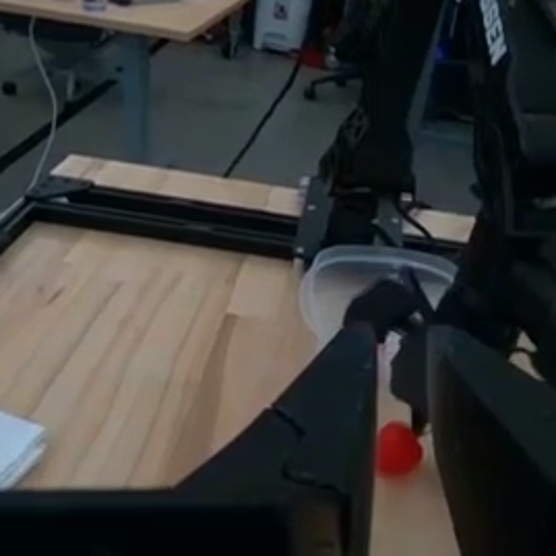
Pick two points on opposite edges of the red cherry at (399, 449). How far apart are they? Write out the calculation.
True span ≈ 3.9 cm
Opposite edges: (399, 422), (399, 474)
Span in the image = 474 − 422 = 52 px
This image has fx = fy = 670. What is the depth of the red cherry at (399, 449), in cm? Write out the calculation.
Depth = focal length × true span / span in the image = 670 × 3.9 / 52 = 50.2 cm
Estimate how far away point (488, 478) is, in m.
0.075
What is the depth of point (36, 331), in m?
0.602
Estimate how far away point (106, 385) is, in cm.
55.5
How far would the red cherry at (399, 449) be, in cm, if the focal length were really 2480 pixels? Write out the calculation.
Depth = focal length × true span / span in the image = 2480 × 3.9 / 52 = 186.0 cm
